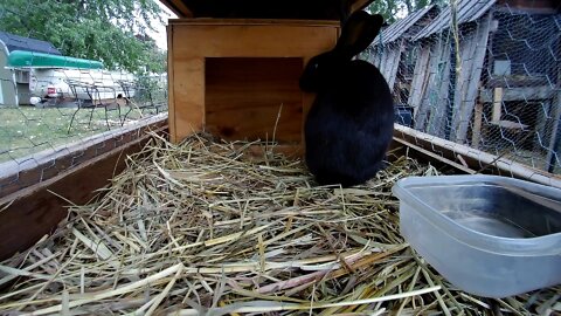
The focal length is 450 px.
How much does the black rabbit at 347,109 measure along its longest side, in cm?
About 37.5 cm, I think.

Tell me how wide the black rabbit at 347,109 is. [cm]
Around 17.5 cm, I'd say.

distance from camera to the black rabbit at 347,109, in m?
Roughly 0.989 m from the viewpoint.

